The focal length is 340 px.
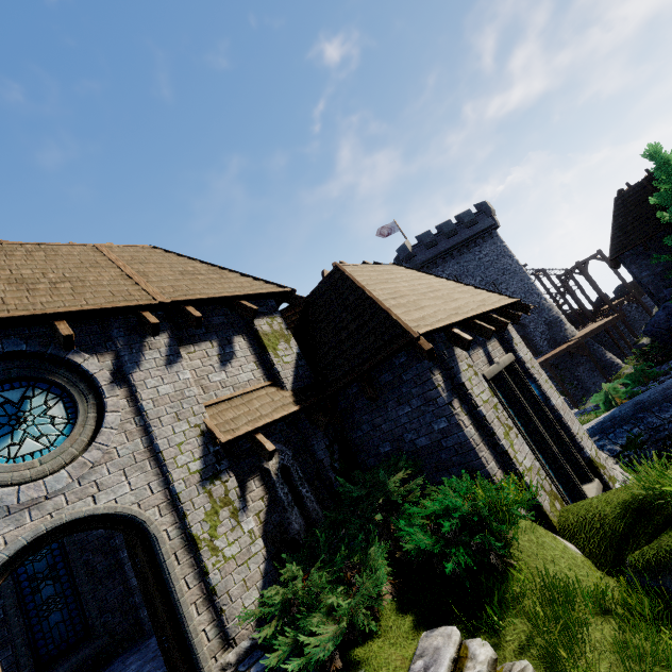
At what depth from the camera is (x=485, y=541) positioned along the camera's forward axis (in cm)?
457

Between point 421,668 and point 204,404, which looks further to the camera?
point 204,404

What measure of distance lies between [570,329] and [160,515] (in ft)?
128

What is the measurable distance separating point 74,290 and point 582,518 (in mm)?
10061

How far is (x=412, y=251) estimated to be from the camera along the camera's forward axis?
119 feet

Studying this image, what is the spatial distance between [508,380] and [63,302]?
9.59m

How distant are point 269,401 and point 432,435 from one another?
3.49 meters

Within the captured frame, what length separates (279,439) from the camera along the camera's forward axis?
7367 mm

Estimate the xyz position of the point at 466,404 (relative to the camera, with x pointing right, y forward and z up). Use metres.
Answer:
(2.64, 6.88, -1.39)

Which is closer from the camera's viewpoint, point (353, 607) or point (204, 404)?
point (353, 607)

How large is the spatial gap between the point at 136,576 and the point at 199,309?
5026mm

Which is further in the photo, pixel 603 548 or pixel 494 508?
pixel 603 548

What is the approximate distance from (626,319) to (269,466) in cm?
4629

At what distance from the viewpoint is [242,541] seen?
5.75m

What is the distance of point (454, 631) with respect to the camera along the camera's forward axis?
381 centimetres

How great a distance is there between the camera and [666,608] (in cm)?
409

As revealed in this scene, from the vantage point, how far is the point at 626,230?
20088mm

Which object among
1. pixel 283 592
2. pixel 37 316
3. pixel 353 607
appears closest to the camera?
pixel 353 607

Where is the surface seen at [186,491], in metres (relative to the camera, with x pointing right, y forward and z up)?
(-2.47, 5.63, -2.58)

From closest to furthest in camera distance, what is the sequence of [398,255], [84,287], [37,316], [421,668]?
[421,668]
[37,316]
[84,287]
[398,255]

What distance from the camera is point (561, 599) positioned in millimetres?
4415

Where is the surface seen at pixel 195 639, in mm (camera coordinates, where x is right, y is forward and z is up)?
(-1968, 4749, -4247)
